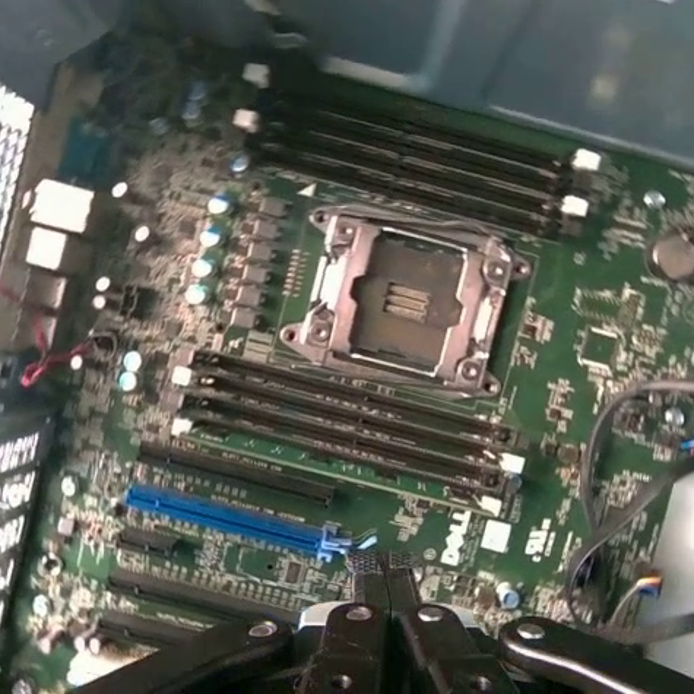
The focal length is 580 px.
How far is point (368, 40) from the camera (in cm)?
23.5
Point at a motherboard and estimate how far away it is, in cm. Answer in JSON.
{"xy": [367, 307], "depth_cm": 26.5}
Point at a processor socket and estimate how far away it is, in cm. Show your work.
Position in the image: (409, 291)
Edges: (316, 278), (499, 318)
Apparent size = √((499 - 316)² + (318 - 278)²) = 187 px
Actual size ≈ 8.5 cm
Distance from the camera = focal length · actual size / apparent size = 580 · 8.5 / 187 = 26.4 cm
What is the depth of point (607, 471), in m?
0.270
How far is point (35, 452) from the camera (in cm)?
25.7
